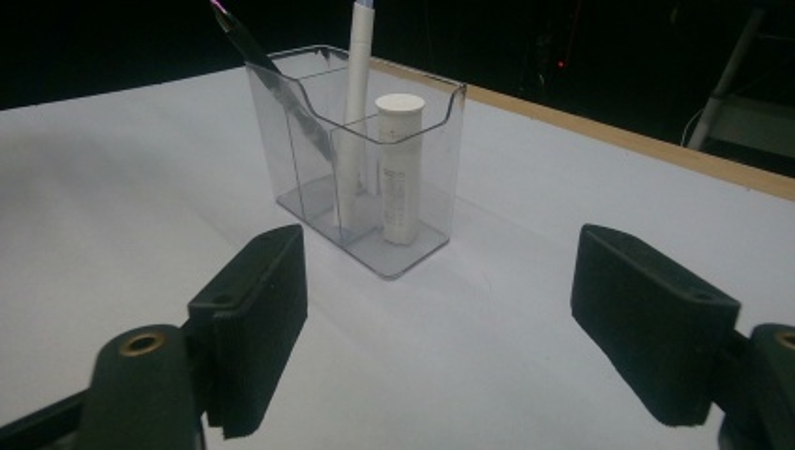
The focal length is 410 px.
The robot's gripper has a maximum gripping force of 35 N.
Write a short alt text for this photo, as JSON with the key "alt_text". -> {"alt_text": "A clear plastic organizer holding pens and a white tube on a white table, seen between two dark gripper fingers"}
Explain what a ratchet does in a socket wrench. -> It lets the handle swing back freely while turning the fastener in only one direction.
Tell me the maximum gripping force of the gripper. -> 35 N
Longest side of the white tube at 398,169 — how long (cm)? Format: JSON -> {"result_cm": 8.6}
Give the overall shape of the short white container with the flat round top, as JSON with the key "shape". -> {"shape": "cylinder"}
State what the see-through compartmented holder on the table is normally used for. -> Keeping pens and small items tidy
